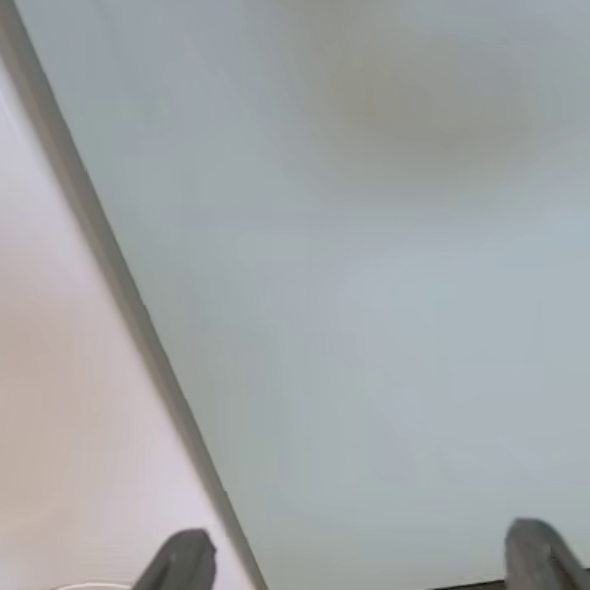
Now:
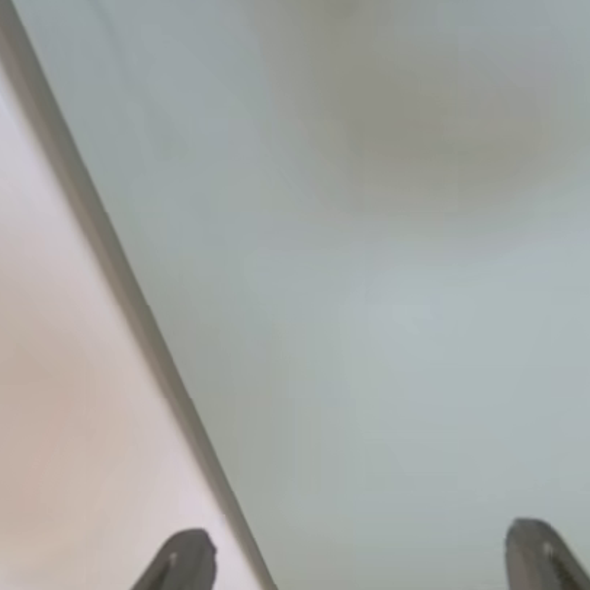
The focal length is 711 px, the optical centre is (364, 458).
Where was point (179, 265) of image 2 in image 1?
[162, 232]
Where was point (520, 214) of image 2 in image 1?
[503, 189]
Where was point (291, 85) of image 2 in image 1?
[277, 51]
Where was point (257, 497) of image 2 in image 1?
[238, 469]
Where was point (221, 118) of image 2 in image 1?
[206, 83]
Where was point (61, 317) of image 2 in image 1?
[43, 282]
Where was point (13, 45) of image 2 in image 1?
out of view
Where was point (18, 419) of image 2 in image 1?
out of view
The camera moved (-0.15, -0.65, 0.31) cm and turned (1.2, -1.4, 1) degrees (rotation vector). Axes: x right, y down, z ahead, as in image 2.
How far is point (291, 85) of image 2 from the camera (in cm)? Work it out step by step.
In image 1: (277, 51)
Lens distortion: too large to triangulate
Estimated depth: about 25.2 cm
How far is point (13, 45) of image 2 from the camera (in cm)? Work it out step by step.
In image 1: out of view, so can't triangulate
Estimated depth: about 24.0 cm
